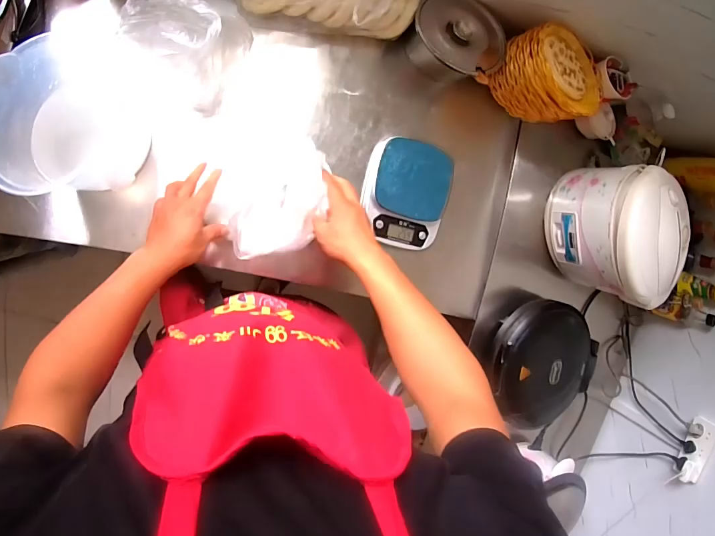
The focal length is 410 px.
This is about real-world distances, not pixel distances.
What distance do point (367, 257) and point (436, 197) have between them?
0.796ft

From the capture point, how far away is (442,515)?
214mm

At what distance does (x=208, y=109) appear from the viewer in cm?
60.4

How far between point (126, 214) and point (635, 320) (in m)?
1.225

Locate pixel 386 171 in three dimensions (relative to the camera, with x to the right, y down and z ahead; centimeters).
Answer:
(5.1, -16.5, 68.2)

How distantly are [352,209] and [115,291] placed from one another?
33.0 cm

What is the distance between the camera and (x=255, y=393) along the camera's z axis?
0.289m

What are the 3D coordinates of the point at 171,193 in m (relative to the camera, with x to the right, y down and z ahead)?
(-0.254, -0.111, 0.523)

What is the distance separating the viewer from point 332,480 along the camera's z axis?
0.750 ft

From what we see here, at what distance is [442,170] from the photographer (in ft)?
2.341

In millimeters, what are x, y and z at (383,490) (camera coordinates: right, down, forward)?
(19, 135, 224)

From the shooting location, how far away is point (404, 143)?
2.281 ft

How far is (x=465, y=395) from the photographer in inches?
16.15

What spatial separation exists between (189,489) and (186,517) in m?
0.020

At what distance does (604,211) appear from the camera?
64.2 cm

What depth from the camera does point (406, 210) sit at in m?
0.700
